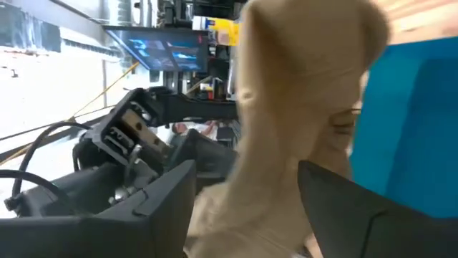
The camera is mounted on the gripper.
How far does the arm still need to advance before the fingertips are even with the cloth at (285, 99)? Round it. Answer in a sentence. Ignoring sideways offset, the cloth at (285, 99) is ahead of the fingertips along the gripper's pointing direction by 0.04 m.
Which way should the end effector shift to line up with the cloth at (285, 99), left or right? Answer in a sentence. To line up with the cloth at (285, 99), the gripper must shift right.
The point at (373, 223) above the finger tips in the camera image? No.
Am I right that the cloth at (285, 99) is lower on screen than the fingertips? No.
